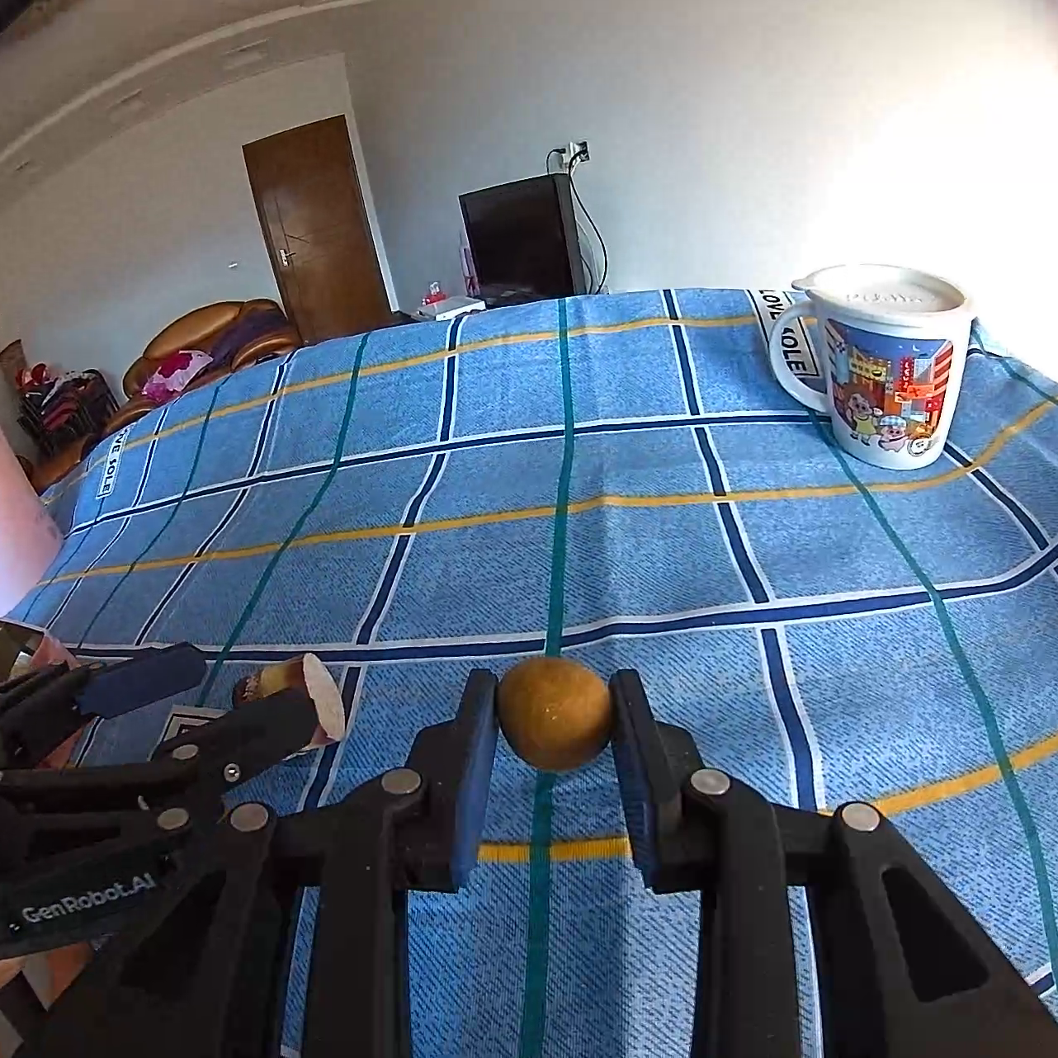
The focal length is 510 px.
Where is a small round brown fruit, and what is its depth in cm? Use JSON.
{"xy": [554, 712], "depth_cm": 10.1}
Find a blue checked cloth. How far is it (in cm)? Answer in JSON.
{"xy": [626, 547], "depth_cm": 20.9}
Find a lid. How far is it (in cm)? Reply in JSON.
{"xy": [885, 290], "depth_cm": 20.4}
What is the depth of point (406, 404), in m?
0.327
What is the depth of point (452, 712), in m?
0.163
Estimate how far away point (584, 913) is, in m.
0.104
